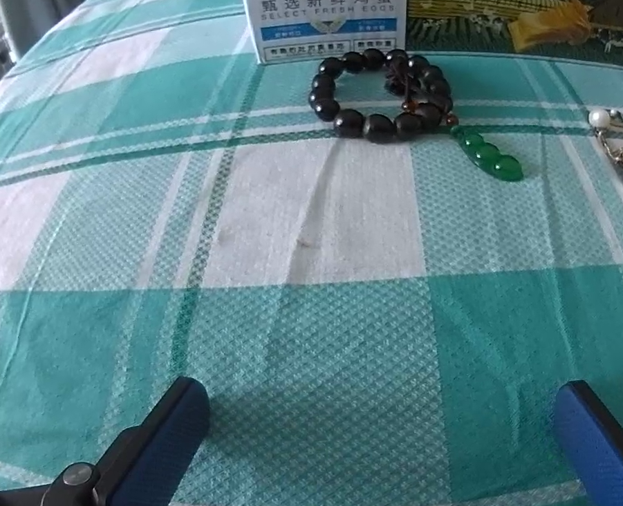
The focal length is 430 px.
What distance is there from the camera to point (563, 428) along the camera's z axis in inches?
3.55

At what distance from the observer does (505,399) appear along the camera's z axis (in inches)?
4.12

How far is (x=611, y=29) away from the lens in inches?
7.39

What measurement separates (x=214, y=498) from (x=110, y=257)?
0.10 meters

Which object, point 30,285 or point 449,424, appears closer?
point 449,424

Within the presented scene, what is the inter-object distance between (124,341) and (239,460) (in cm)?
5.7

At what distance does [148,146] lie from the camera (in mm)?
198

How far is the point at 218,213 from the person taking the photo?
16.2cm

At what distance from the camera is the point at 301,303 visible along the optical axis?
0.435 feet

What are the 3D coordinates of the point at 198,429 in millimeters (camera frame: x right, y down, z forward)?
(-32, 47, 106)

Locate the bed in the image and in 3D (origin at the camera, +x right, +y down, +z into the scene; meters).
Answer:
(314, 236), at (0.001, -0.006, 0.149)

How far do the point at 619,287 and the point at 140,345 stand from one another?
6.45 inches

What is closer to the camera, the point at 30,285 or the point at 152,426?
the point at 152,426

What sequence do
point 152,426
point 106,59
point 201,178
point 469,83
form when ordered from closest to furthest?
point 152,426 < point 201,178 < point 469,83 < point 106,59

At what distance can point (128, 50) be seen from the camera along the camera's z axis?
28.9 centimetres

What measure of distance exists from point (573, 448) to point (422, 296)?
0.07m

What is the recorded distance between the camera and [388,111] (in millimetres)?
190

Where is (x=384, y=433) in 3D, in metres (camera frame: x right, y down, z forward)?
(0.018, 0.048, 0.105)
